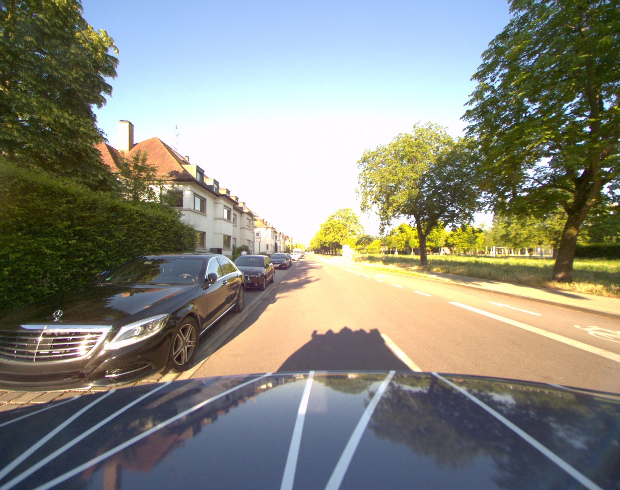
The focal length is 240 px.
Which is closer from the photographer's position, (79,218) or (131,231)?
(79,218)

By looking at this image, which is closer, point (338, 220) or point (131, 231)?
point (131, 231)

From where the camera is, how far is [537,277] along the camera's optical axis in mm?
10383

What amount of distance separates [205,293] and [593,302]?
977cm

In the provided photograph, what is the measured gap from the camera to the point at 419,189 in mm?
16459

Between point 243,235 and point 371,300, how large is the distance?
2733 cm

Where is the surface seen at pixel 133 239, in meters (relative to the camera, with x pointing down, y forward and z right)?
(-0.17, 8.03, -5.91)

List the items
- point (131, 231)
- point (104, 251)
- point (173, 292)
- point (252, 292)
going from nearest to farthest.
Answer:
1. point (173, 292)
2. point (104, 251)
3. point (131, 231)
4. point (252, 292)

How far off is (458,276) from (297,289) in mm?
9137

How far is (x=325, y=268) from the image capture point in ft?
74.3

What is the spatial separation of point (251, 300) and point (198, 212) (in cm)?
1437

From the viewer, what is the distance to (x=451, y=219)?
1788 cm

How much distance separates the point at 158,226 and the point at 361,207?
45.2 feet

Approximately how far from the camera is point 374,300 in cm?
774

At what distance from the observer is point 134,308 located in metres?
2.93

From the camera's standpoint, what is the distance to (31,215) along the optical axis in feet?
16.4

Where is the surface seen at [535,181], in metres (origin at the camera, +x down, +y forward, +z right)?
(-2.99, 11.34, 10.75)

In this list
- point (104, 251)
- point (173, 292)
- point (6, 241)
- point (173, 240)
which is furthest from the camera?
point (173, 240)

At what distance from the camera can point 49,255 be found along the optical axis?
544 centimetres

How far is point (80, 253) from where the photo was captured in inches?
240

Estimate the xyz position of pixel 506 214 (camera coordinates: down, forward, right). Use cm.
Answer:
(-124, 967, 801)

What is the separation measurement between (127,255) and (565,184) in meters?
16.4

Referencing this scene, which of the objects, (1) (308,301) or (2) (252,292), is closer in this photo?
(1) (308,301)
